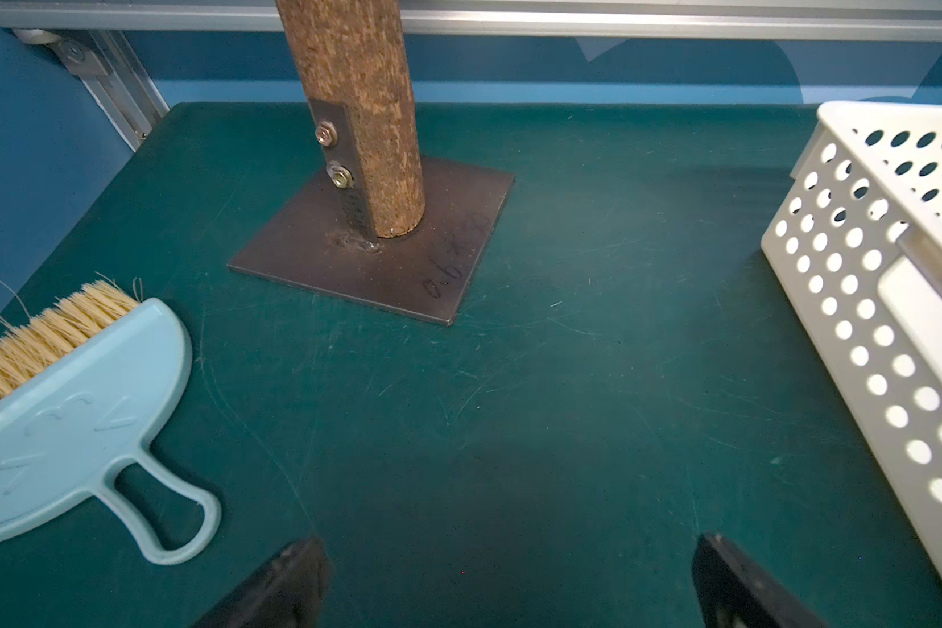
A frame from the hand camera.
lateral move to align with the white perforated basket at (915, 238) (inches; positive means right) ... 6.0
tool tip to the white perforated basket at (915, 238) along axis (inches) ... 3.1
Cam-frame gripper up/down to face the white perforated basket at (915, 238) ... up
